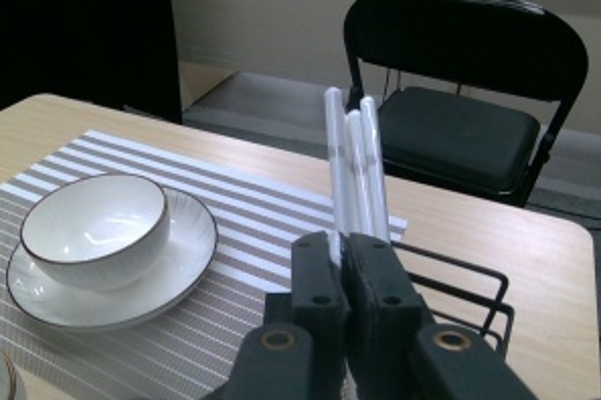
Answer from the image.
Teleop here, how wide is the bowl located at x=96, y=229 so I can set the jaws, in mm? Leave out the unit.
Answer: 115
